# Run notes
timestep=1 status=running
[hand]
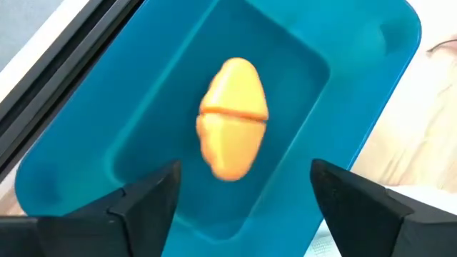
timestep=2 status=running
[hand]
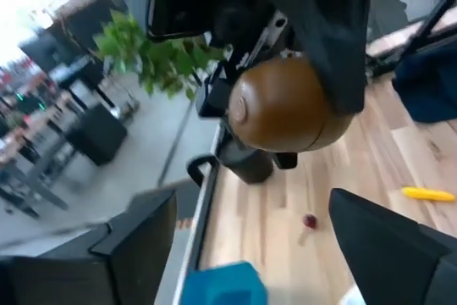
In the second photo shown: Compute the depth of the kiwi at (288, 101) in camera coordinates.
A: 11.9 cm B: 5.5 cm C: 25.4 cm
A

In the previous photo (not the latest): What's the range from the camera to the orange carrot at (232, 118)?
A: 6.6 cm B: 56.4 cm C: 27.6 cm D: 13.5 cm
D

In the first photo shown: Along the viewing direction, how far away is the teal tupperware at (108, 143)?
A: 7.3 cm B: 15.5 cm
B

